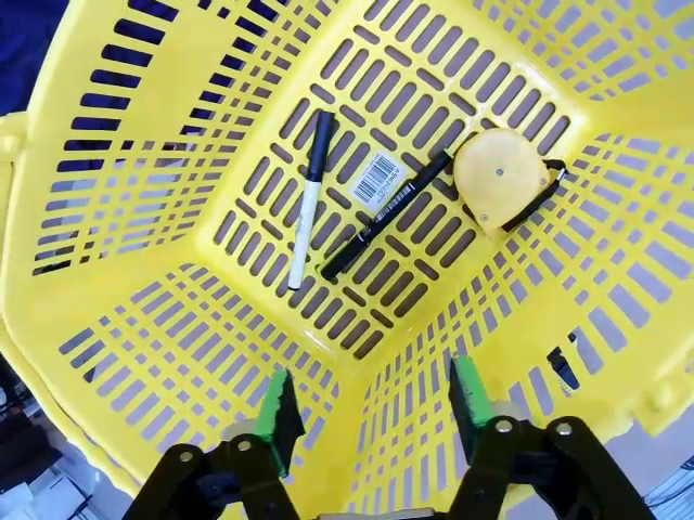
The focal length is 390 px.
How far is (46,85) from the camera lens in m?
0.114

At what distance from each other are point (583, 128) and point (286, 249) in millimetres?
239

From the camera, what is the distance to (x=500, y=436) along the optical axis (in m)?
0.092

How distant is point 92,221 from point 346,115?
0.183 metres

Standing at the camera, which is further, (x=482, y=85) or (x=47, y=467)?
(x=47, y=467)

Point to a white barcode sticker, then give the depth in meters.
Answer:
[378, 179], 0.272 meters

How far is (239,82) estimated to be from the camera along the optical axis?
22.1 centimetres

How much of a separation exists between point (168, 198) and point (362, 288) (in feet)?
0.516

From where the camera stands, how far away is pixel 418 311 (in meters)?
0.294

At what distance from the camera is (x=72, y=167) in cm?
15.7

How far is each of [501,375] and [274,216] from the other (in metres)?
0.206

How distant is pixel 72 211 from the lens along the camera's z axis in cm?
17.7

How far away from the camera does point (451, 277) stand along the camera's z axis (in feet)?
0.918

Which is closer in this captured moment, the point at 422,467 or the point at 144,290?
the point at 422,467

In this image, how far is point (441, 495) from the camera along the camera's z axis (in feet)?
0.469

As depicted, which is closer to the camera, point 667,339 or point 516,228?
point 667,339

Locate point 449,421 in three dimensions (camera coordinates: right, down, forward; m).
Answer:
(0.051, 0.078, 0.178)

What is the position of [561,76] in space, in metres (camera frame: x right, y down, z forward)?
(0.140, -0.121, 0.208)

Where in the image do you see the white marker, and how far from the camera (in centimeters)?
[306, 197], 27.9 centimeters

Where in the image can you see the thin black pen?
[385, 215]

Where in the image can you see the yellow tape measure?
[499, 179]
